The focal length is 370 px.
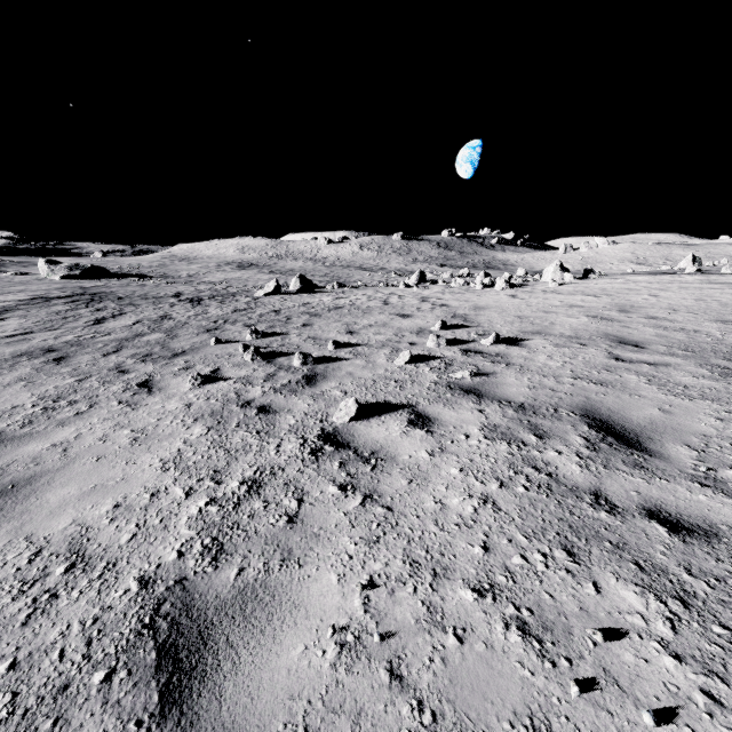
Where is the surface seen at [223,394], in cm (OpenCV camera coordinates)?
(-213, 42, 546)

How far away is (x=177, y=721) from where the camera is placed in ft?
4.99

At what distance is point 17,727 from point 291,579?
1223 millimetres

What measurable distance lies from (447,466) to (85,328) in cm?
1448

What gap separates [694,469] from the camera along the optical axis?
9.97 ft

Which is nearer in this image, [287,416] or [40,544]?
[40,544]

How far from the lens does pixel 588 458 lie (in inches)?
129

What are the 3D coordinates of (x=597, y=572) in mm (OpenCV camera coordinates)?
(1342, 1196, 2121)

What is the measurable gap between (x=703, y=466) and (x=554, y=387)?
78.3 inches

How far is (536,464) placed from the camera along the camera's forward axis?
126 inches

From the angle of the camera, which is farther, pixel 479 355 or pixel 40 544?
pixel 479 355

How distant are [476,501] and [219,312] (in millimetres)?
15742

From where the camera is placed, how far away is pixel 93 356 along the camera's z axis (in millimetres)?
8578

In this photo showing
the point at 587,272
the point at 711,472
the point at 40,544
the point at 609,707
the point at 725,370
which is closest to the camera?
the point at 609,707

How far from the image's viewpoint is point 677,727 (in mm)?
1427

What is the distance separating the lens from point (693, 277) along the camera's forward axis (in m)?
14.8

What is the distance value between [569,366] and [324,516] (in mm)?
4788

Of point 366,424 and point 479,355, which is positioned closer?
point 366,424

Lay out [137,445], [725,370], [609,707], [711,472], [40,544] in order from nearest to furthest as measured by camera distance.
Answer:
[609,707]
[40,544]
[711,472]
[137,445]
[725,370]

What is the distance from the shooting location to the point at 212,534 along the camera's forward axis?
258cm

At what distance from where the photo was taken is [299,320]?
497 inches

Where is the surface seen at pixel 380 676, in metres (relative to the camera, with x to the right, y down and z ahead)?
(0.06, 1.40, 1.64)

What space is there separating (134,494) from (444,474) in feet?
8.65
